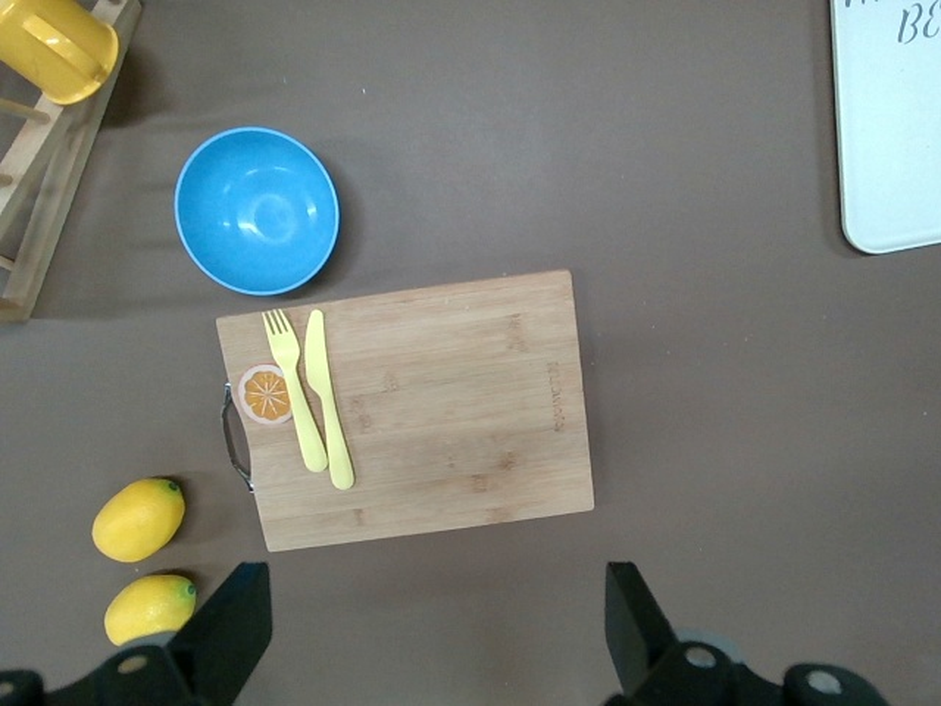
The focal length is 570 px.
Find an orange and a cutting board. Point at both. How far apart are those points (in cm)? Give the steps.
Orange: at (262, 389), depth: about 53.0 cm
Cutting board: at (459, 375), depth: about 53.3 cm
Offset in the image plane: about 18.4 cm
Depth offset = 53.3 - 53.0 = 0.3 cm
Total distance = sqrt(offset in the image plane^2 + depth offset^2) = sqrt(18.4^2 + 0.3^2) = 18.4 cm
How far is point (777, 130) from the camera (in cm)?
51.3
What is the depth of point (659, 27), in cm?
49.6
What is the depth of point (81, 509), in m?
0.565
